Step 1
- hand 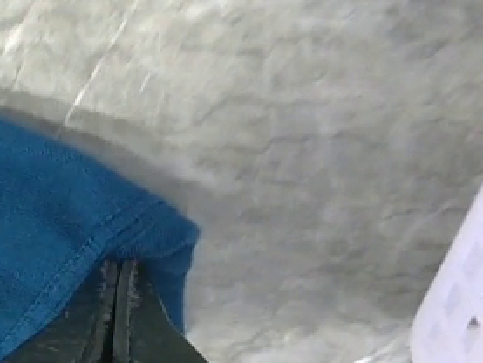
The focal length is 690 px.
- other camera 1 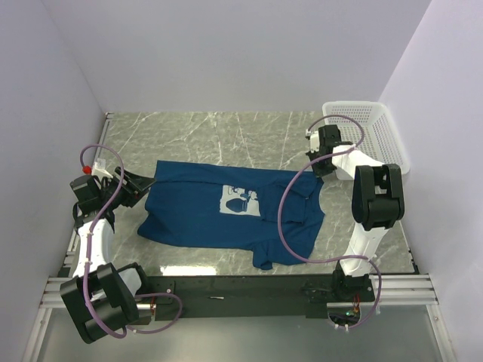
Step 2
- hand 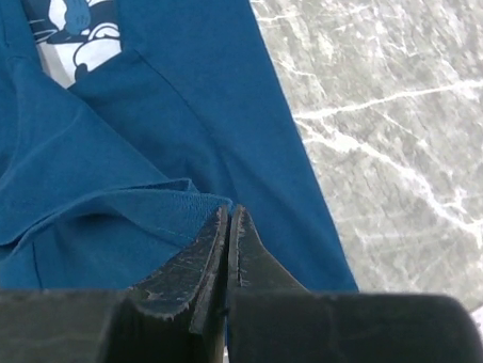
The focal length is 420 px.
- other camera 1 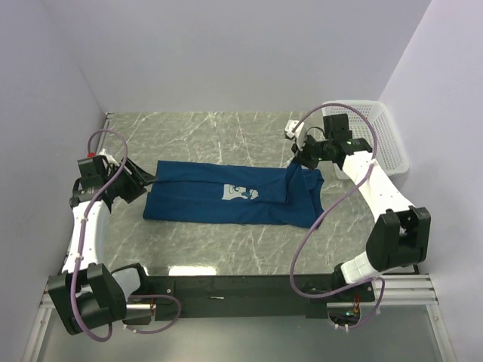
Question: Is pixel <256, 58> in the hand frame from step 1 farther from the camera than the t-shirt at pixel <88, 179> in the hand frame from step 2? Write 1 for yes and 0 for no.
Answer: 0

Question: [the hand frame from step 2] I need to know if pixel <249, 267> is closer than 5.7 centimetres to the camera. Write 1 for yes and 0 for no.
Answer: 0

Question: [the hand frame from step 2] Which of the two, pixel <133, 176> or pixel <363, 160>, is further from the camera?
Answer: Pixel <363, 160>

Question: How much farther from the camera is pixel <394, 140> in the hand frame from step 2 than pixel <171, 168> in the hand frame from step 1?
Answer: 18.2 centimetres

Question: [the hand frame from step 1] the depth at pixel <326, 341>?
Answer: Roughly 18.7 centimetres

